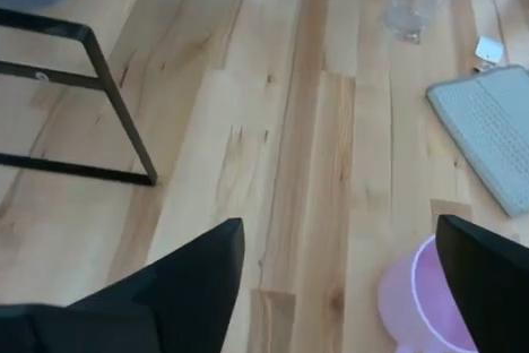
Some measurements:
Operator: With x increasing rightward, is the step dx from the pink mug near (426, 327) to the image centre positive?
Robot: no
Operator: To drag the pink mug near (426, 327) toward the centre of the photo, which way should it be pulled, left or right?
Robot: left
